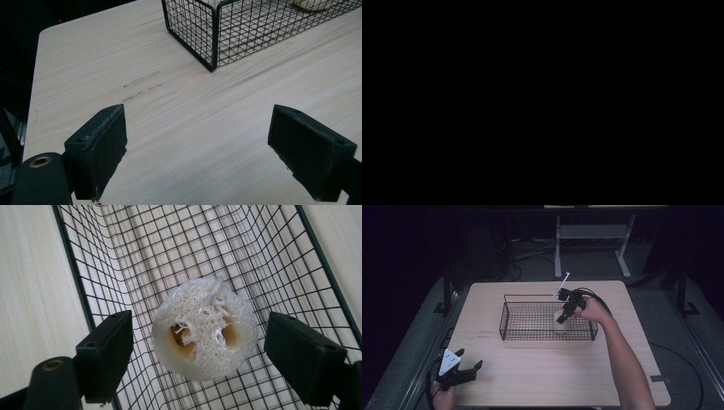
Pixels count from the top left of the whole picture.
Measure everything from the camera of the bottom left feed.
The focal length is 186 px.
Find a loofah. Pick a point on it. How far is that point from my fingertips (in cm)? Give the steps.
Where the fingertips would meet: pixel (195, 318), depth: about 11.2 cm
Loofah: pixel (205, 329), depth: about 10.6 cm
Forward = object depth - fingertip depth = 10.6 - 11.2 = -0.6 cm
Right of the fingertips: about 0.5 cm
Down from the fingertips: about 0.6 cm
Total distance = sqrt(forward^2 + right^2 + down^2) = sqrt((-0.6)^2 + 0.5^2 + 0.6^2) = 1.0 cm
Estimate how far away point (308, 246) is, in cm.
18.0
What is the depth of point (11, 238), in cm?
21.4
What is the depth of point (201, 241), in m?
0.192
